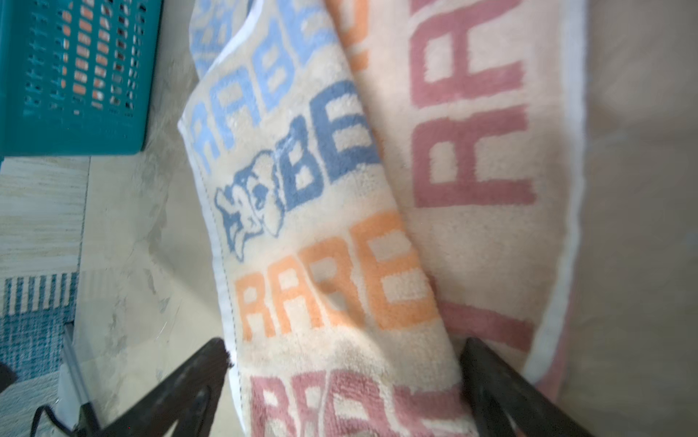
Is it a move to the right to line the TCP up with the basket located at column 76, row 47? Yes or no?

no

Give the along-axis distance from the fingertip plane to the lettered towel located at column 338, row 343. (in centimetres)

1.4 cm

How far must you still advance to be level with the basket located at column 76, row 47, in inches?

8.1 in

